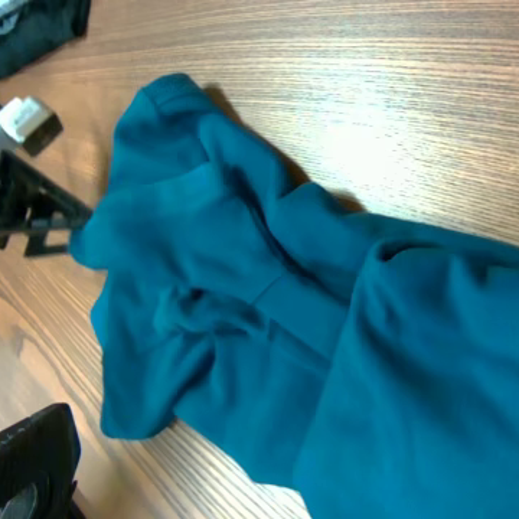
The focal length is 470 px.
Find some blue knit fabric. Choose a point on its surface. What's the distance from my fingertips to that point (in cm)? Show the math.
Where the fingertips would meet: at (310, 430), depth ≈ 9.5 cm
Blue knit fabric: at (407, 353), depth ≈ 21.6 cm
Ahead = object depth - fingertip depth = 21.6 - 9.5 = 12.1 cm
Right of the fingertips ≈ 4.5 cm
Down from the fingertips ≈ 0.9 cm
Total distance = sqrt(ahead^2 + right^2 + down^2) = sqrt(12.1^2 + 4.5^2 + 0.9^2) = 12.9 cm
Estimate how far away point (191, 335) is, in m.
0.343
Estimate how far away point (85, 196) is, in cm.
50.2
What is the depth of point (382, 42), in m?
0.274
